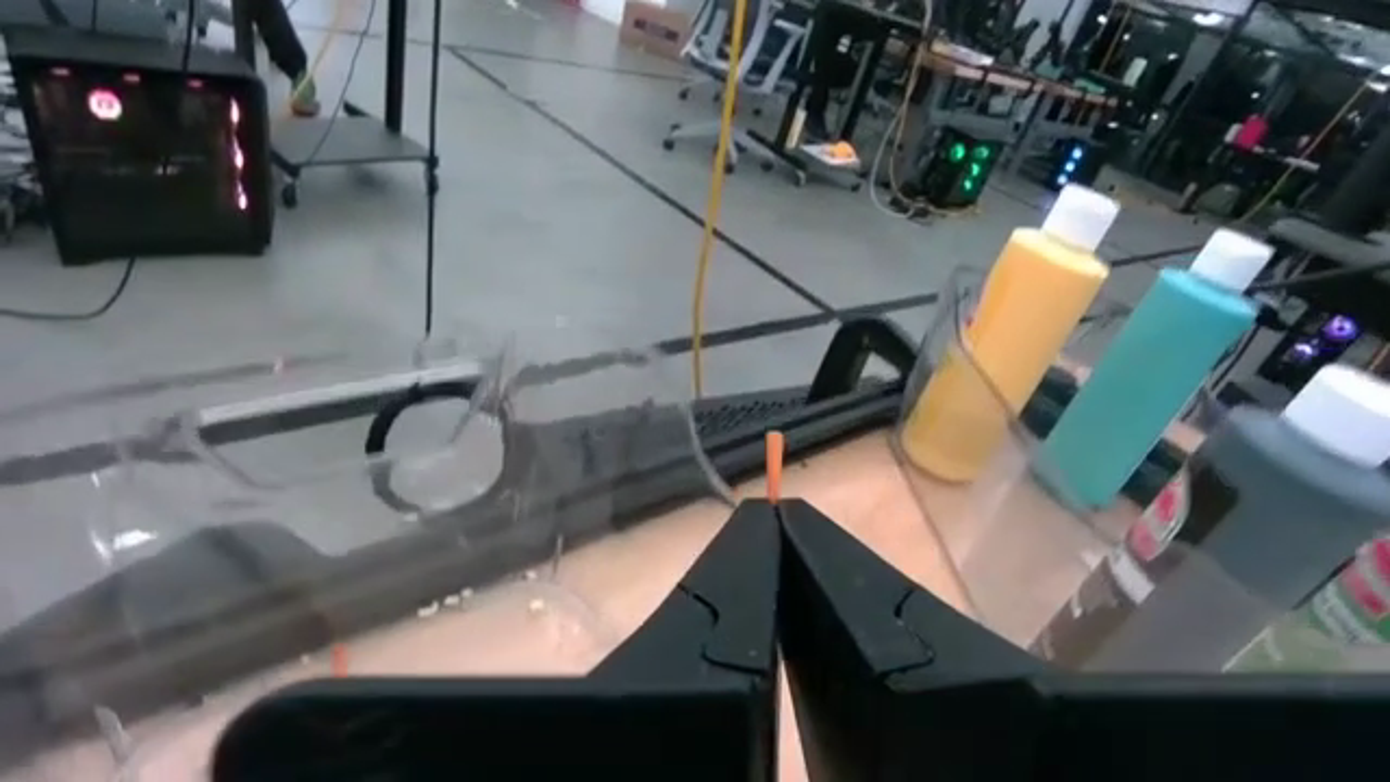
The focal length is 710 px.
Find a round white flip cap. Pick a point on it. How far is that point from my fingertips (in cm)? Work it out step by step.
Where the fingertips would meet: pixel (766, 521), depth ~ 11.0 cm
Round white flip cap: pixel (1082, 213), depth ~ 33.0 cm
Forward = object depth - fingertip depth = 33.0 - 11.0 = 22.0 cm
Right of the fingertips ~ 17.0 cm
Down from the fingertips ~ -10.6 cm
Straight-line distance = sqrt(forward**2 + right**2 + down**2) = sqrt(22.0**2 + 17.0**2 + (-10.6)**2) = 29.8 cm
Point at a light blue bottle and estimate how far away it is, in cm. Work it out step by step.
Pixel: (1195, 313)
Edge pixels: (1119, 335), (1194, 394)
Apparent span = sqrt((1194 - 1119)**2 + (394 - 335)**2) = 95 px
True span ~ 4.8 cm
Depth = focal length * true span / apparent span = 710 * 4.8 / 95 = 35.9 cm
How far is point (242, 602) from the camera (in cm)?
20.9
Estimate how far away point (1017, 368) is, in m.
0.36
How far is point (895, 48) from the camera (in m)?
3.85
